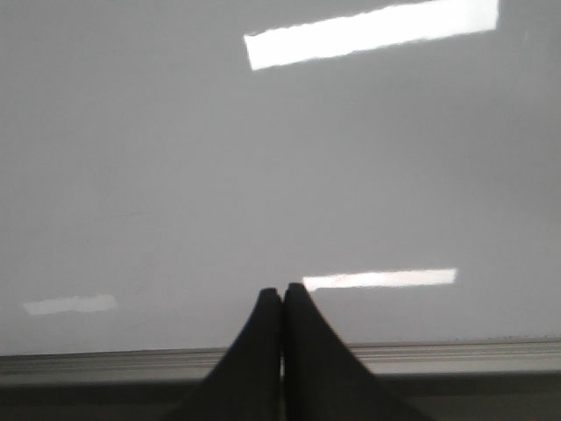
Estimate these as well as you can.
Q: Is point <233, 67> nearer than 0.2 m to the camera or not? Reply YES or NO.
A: NO
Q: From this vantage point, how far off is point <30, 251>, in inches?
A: 11.7 in
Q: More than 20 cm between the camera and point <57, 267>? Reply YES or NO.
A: YES
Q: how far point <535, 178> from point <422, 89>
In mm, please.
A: 85 mm
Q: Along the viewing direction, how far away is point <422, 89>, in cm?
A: 27.1 cm
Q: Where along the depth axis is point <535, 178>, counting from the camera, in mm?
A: 254 mm
